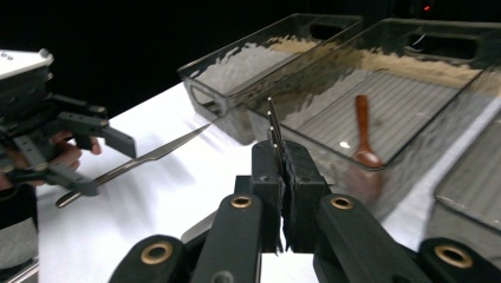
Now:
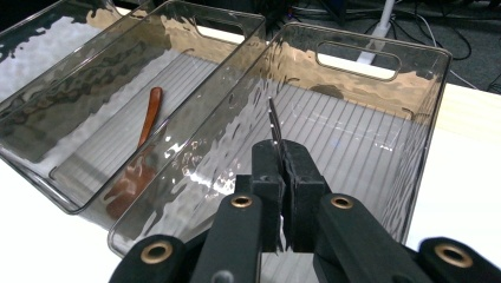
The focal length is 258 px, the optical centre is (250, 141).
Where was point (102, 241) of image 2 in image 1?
hidden
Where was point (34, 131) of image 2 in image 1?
hidden
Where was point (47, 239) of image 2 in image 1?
hidden
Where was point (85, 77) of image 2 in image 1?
[312, 73]
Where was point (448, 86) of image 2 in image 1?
out of view
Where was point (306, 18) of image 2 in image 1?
hidden
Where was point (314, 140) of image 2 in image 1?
out of view
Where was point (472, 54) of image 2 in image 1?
out of view
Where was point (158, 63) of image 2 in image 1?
[358, 76]
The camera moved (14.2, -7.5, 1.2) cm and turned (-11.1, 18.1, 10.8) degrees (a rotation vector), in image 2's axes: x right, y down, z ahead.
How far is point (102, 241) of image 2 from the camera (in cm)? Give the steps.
Same point in image 1: hidden, so can't triangulate
Estimated depth ≈ 23.6 cm
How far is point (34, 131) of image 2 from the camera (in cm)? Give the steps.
Same point in image 1: hidden, so can't triangulate
Estimated depth ≈ 27.9 cm
